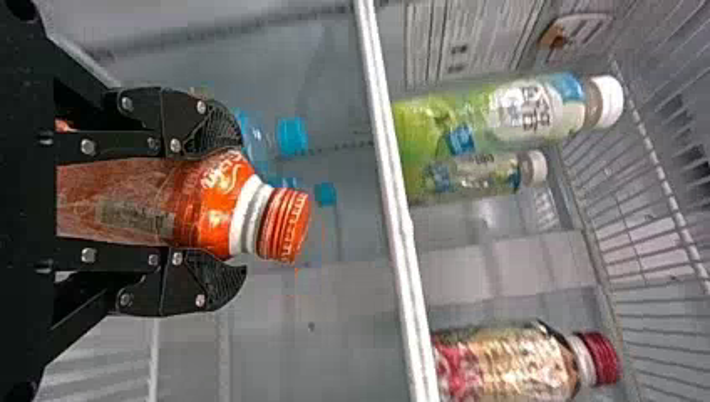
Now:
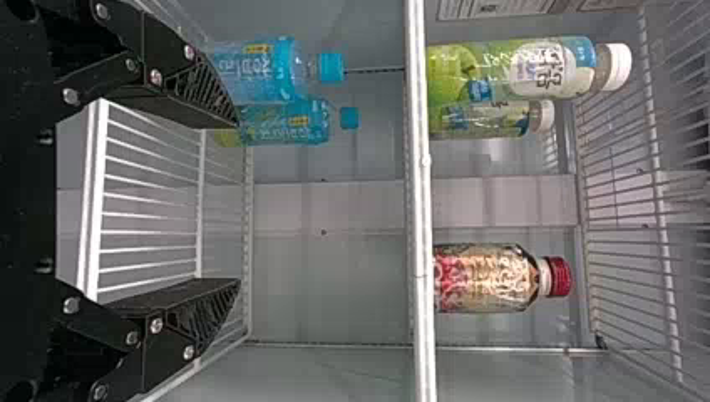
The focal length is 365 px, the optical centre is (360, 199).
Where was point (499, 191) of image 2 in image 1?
[502, 257]
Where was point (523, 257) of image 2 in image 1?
[549, 335]
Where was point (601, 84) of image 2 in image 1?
[595, 120]
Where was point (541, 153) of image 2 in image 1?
[539, 211]
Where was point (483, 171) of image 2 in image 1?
[479, 238]
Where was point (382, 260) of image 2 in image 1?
[381, 353]
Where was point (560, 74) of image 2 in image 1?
[547, 113]
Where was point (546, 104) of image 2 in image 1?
[536, 156]
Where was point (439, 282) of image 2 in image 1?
[447, 383]
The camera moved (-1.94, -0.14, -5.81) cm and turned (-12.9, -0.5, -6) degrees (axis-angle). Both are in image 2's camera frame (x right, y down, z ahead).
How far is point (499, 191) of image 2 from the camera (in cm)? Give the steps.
In image 1: (502, 257)
Lens distortion: small
With the camera's turn undone = (502, 257) rotated by (12.9, 0.5, 6) degrees = (501, 189)
Parallax in x = 501 - 499 = 2 px, too small to triangulate
Estimated depth ~ 60.4 cm
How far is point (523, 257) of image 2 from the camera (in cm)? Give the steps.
In image 1: (549, 335)
Lens distortion: small
With the camera's turn undone = (549, 335) rotated by (12.9, 0.5, 6) degrees = (531, 265)
Parallax in x = 531 - 523 = 8 px, too small to triangulate
Estimated depth ~ 32.4 cm
